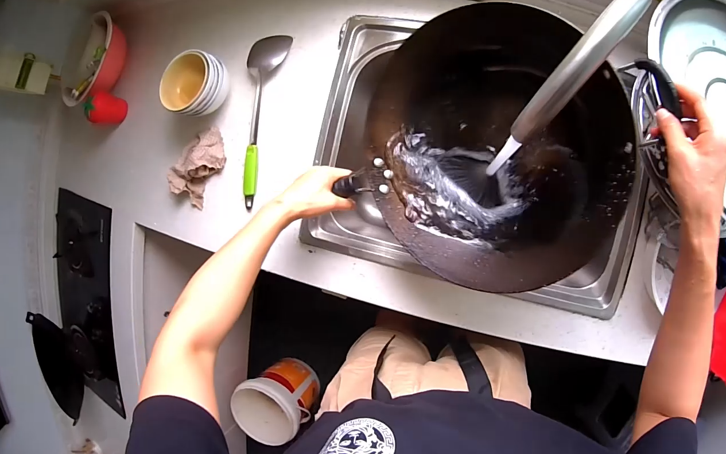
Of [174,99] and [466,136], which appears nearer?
[466,136]

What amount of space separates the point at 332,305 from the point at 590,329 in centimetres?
133.8

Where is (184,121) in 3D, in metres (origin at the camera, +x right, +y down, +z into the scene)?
(-0.391, -0.230, 0.676)

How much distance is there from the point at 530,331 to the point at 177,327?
52.5cm

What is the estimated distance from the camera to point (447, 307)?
572 mm

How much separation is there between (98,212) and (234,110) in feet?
1.850

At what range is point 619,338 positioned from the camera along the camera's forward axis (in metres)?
0.482

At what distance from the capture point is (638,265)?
469 mm

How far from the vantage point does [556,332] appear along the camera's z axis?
51.7 centimetres

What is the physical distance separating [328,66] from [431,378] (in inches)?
21.44

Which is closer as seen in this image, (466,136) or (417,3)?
(466,136)

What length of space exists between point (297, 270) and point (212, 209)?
0.766 feet

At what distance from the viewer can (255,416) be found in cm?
128.7

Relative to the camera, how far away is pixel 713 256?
0.184m

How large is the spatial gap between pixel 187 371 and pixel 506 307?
0.483 metres

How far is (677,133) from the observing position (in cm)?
20.1

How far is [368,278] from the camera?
0.599 metres

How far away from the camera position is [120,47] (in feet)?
2.187

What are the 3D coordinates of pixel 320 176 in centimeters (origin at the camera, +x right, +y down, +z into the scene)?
(-5.9, -7.0, 48.5)

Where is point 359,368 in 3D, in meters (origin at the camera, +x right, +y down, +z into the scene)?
(-0.008, 0.232, 0.550)
